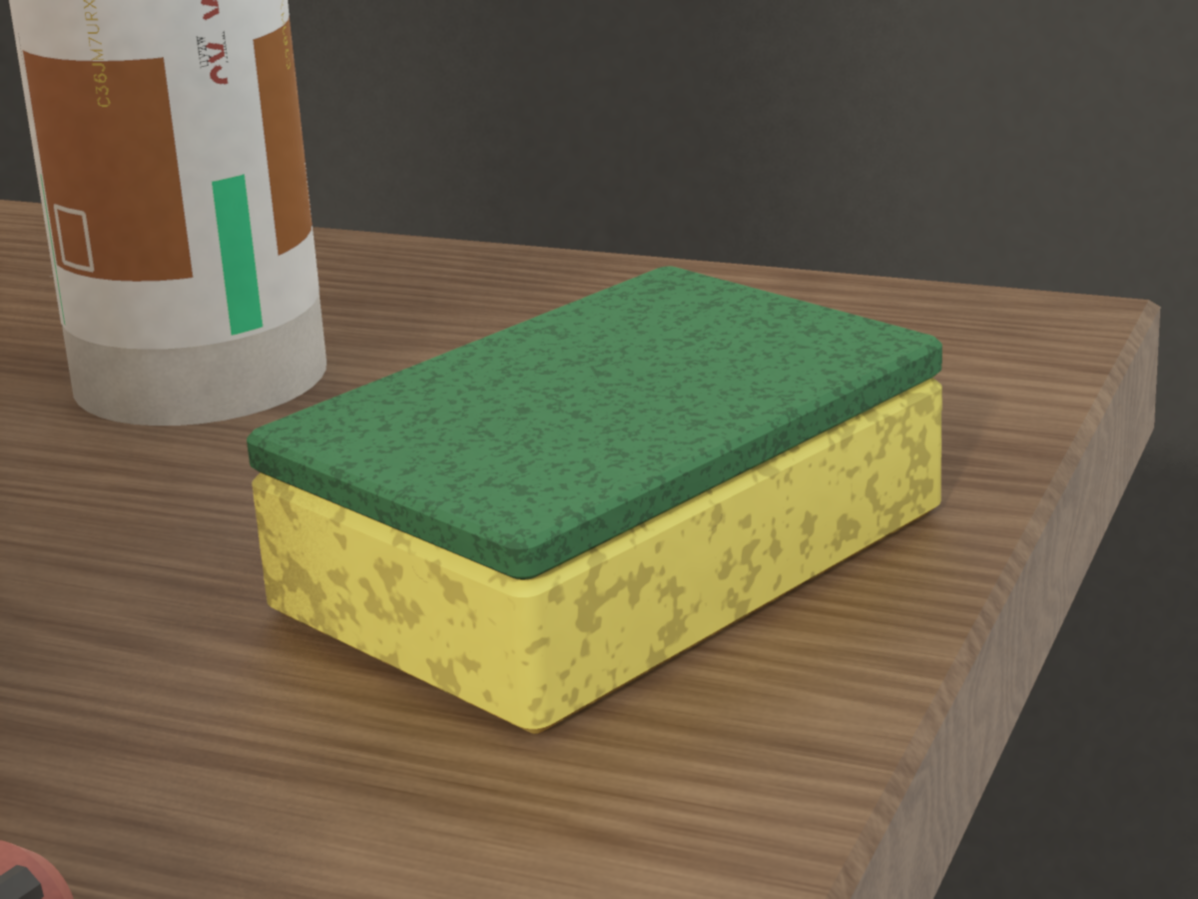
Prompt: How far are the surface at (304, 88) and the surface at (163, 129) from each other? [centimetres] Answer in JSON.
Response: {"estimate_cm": 41.9}

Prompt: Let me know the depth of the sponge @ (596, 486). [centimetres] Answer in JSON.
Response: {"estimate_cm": 30.1}

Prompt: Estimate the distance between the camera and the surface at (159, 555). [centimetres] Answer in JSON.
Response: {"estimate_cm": 35.6}

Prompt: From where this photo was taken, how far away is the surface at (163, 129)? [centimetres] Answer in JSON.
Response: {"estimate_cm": 38.3}

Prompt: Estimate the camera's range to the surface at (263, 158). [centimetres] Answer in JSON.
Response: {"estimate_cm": 39.5}

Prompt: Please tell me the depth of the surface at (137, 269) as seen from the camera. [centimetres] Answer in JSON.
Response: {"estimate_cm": 39.3}

